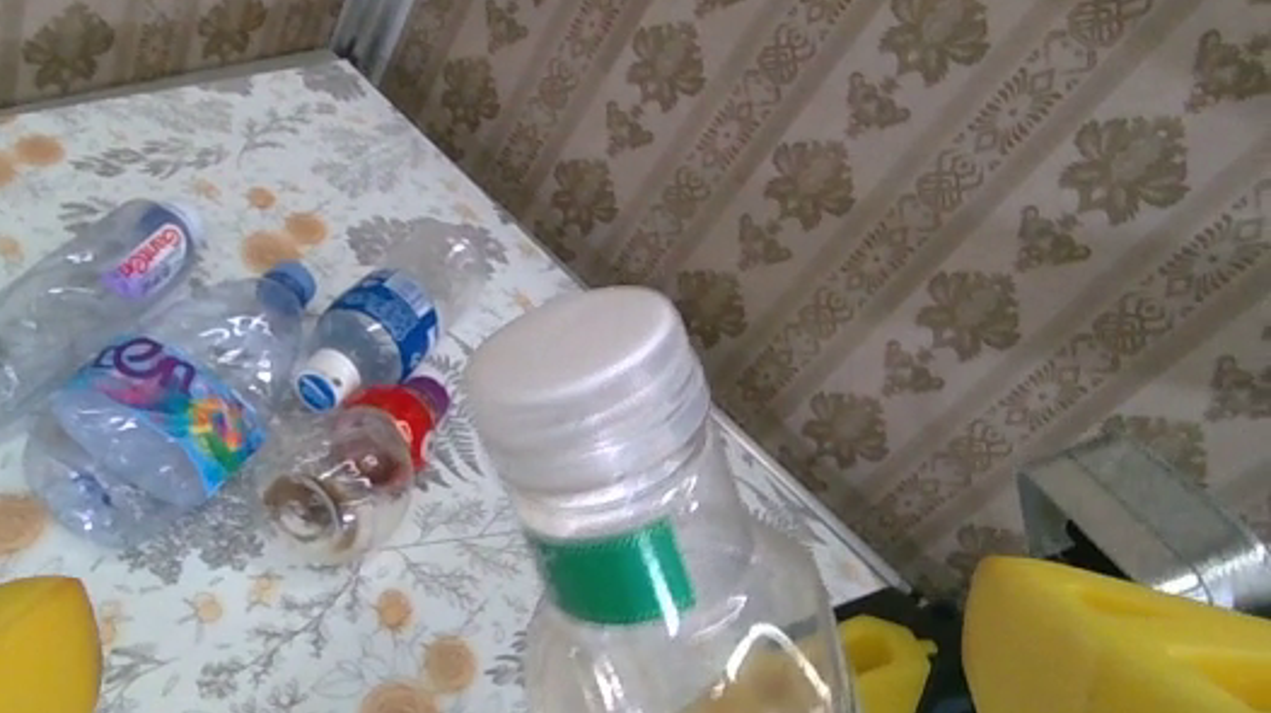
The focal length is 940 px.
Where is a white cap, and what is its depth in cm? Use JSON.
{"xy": [585, 390], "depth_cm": 14.5}
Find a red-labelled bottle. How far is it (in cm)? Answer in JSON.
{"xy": [339, 472], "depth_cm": 45.0}
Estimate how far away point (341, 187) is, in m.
0.70
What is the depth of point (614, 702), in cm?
15.7
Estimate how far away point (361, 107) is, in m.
0.79
